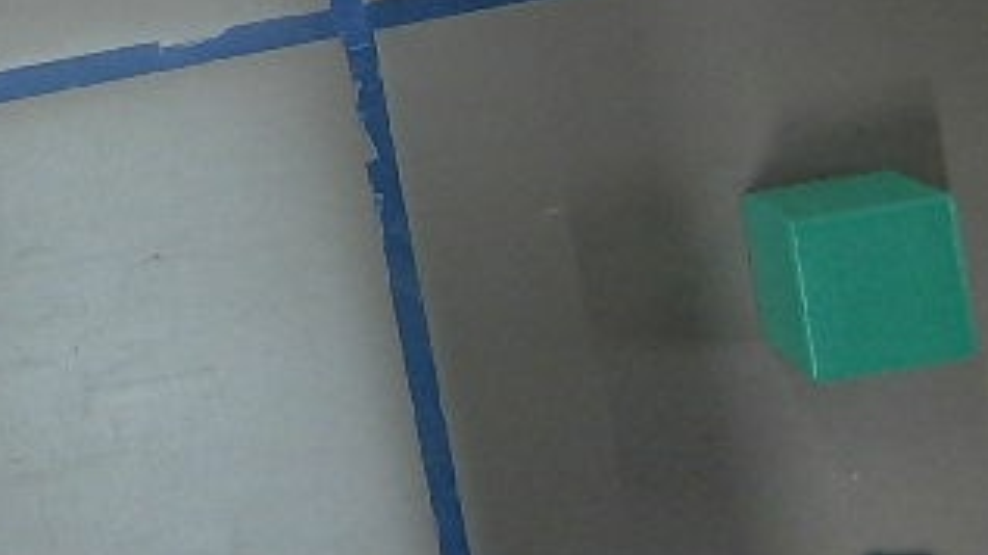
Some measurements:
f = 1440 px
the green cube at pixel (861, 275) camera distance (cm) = 42
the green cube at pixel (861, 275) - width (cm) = 6
